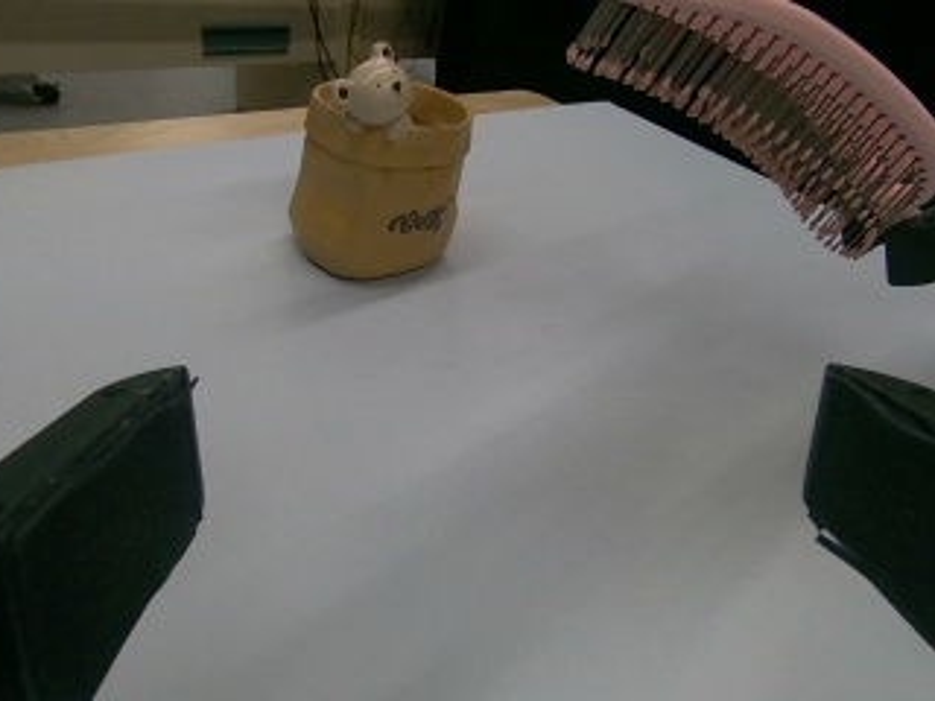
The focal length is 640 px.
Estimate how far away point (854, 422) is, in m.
0.080
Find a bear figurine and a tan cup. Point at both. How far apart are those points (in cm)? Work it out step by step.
Bear figurine: at (372, 94), depth: about 25.2 cm
Tan cup: at (372, 205), depth: about 28.7 cm
Gap in the image plane: about 3.7 cm
Depth gap = 28.7 - 25.2 = 3.5 cm
Total distance = sqrt(gap in the image plane^2 + depth gap^2) = sqrt(3.7^2 + 3.5^2) = 5.1 cm
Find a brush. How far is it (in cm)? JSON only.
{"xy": [746, 62], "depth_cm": 16.5}
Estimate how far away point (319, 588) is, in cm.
18.5
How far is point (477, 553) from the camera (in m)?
0.204
